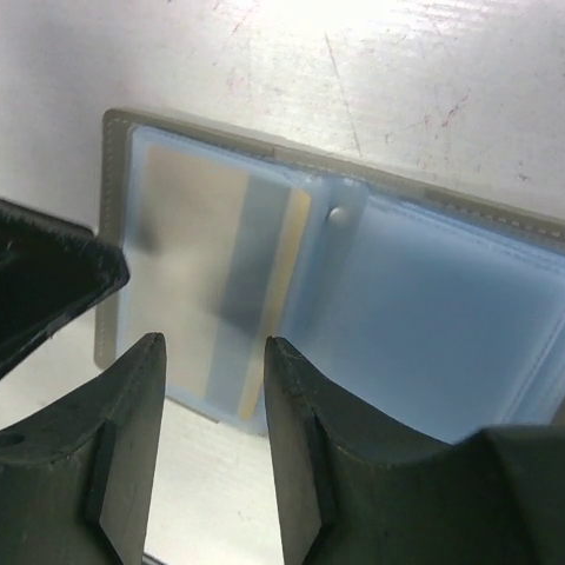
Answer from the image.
1. Lateral offset, tool tip to the card holder seen at column 471, row 306? A rough figure will do.
right: 7 cm
